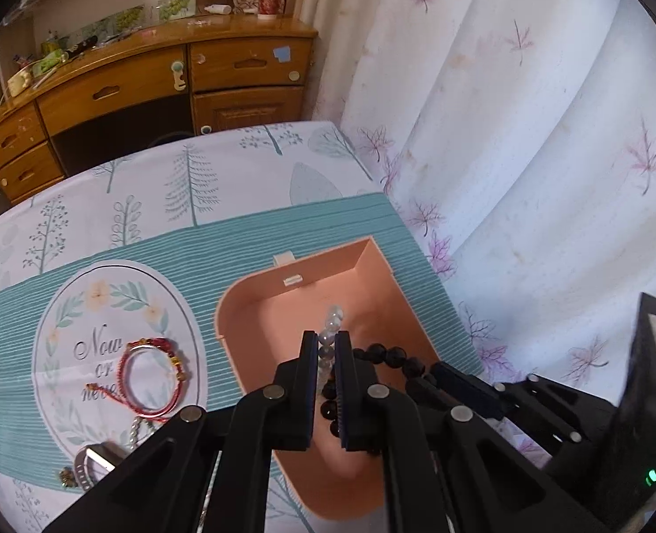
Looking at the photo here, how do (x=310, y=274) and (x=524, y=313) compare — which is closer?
(x=310, y=274)

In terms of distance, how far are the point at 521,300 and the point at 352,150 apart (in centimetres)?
30.7

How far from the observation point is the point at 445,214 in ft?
1.532

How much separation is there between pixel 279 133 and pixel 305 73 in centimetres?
48.8

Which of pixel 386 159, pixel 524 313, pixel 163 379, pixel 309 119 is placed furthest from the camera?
pixel 309 119

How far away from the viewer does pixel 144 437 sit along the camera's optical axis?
0.461ft

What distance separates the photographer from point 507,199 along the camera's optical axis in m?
0.268

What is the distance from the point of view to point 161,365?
17.5 cm

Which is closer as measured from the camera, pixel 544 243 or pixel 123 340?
pixel 123 340

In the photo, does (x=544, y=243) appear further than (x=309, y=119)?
No

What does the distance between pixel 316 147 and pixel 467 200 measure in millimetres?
239

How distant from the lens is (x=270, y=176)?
29.6 centimetres

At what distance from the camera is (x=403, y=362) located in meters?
0.182

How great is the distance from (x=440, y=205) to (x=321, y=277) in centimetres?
33.4

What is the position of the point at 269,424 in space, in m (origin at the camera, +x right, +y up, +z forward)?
(-0.017, -0.045, 0.066)

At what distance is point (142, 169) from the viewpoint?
0.268 meters

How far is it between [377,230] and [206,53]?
2.158 feet

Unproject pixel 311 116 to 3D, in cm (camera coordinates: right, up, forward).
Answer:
(-5.0, 45.8, 73.7)

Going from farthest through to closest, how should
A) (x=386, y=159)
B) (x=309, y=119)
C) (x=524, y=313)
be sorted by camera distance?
1. (x=309, y=119)
2. (x=386, y=159)
3. (x=524, y=313)

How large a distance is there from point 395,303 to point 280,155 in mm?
233

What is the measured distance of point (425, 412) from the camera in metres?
0.070

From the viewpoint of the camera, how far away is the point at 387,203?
1.017ft

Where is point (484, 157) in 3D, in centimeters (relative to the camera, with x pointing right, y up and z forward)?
(21.0, 14.6, 29.8)
